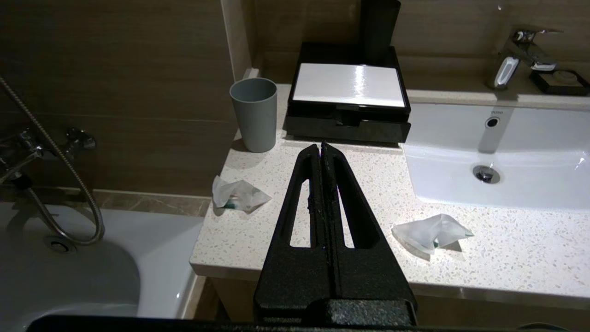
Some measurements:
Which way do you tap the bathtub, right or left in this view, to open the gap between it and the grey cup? left
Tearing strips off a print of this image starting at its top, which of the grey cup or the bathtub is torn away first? the grey cup
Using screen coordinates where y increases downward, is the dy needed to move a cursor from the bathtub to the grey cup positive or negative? negative
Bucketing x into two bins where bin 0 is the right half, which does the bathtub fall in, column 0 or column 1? column 1
